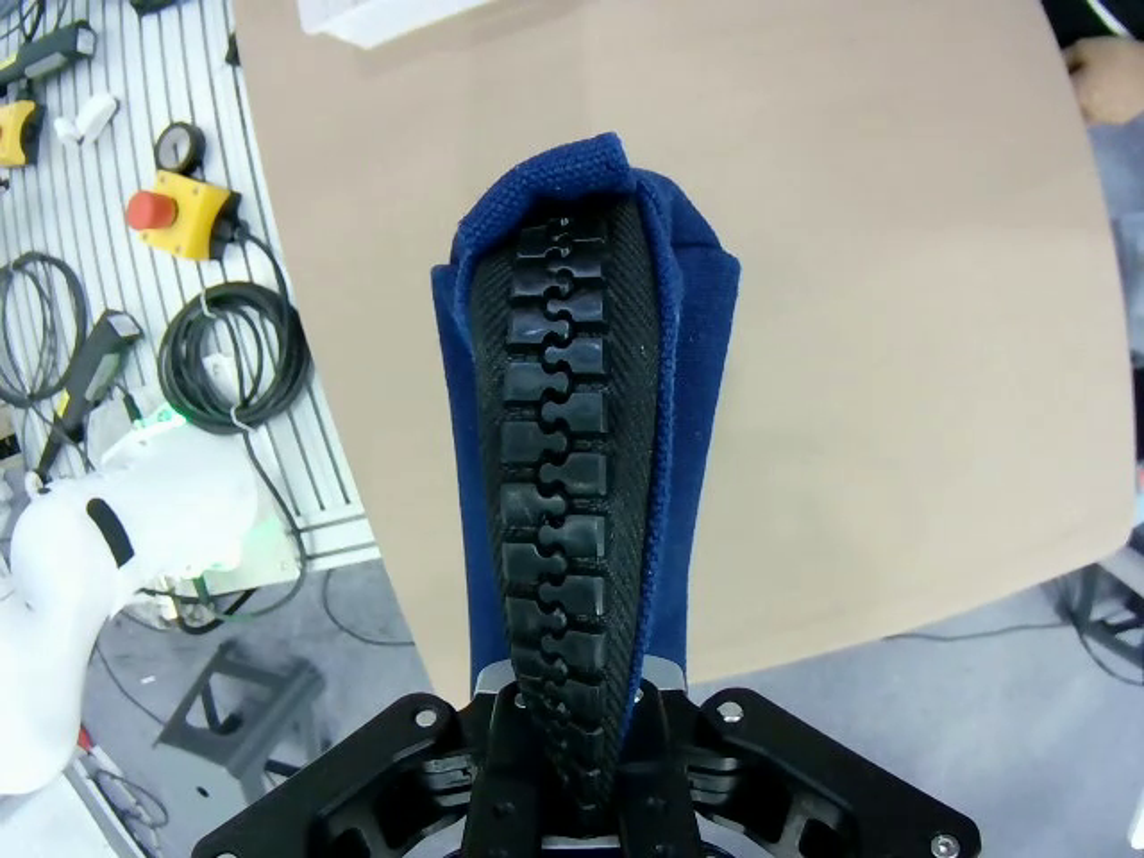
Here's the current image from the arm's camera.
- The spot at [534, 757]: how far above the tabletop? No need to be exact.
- 34cm
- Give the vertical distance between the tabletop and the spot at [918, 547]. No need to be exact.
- 0cm
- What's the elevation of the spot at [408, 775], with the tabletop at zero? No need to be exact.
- 34cm
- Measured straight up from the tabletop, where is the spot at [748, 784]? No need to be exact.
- 33cm
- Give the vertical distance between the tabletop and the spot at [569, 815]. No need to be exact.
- 34cm
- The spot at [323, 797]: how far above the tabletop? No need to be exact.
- 35cm
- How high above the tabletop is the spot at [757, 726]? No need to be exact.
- 33cm
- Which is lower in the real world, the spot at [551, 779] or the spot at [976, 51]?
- the spot at [976, 51]
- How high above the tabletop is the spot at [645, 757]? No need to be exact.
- 34cm
